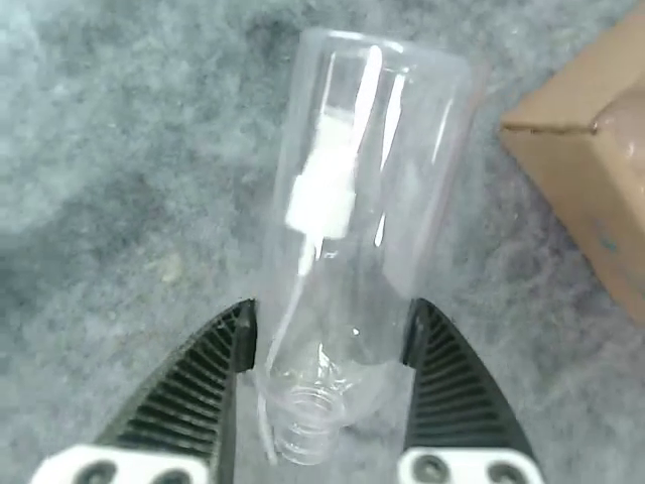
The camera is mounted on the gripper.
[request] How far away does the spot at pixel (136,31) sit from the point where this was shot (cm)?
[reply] about 15.8 centimetres
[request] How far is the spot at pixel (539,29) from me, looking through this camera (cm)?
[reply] about 17.9 centimetres
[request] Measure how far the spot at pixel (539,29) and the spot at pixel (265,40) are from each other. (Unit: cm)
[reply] about 10.7 centimetres
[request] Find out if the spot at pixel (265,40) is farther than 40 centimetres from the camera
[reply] no
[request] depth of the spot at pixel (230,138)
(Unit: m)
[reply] about 0.170 metres
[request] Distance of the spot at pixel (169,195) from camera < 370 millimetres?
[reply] yes
